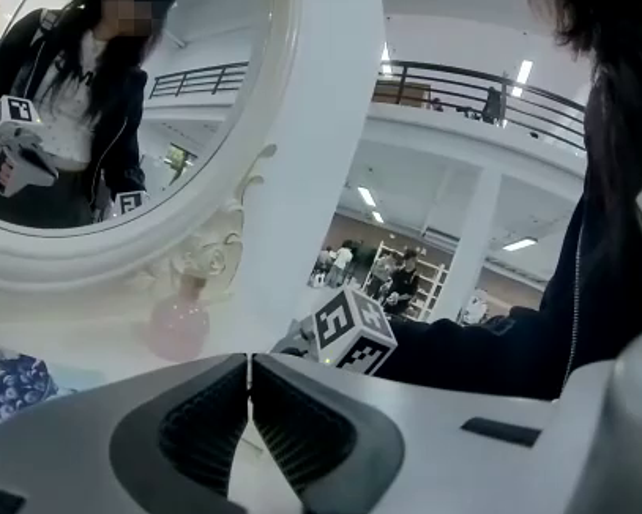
| the spot at (309, 123) observed depth (cm) | 48.7 |
| the spot at (437, 145) distance from the spot at (90, 377) (cm) | 302.9 |
| camera range to the spot at (100, 278) (cm) | 18.7 |
